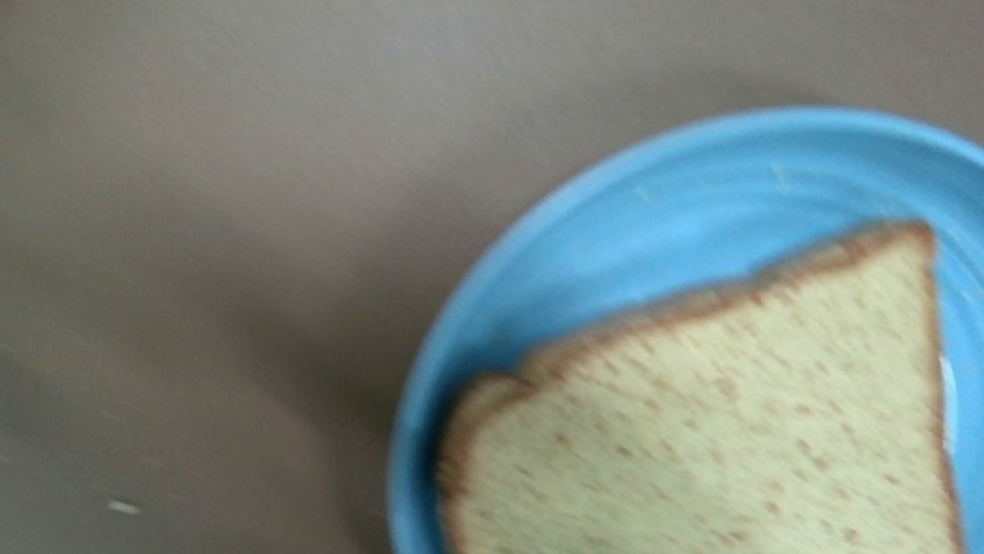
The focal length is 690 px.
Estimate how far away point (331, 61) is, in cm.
17.9
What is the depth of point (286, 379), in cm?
20.5
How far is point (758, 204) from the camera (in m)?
0.183
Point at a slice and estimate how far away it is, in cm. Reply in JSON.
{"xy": [713, 470], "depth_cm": 18.9}
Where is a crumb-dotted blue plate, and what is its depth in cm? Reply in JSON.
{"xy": [717, 197], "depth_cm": 18.1}
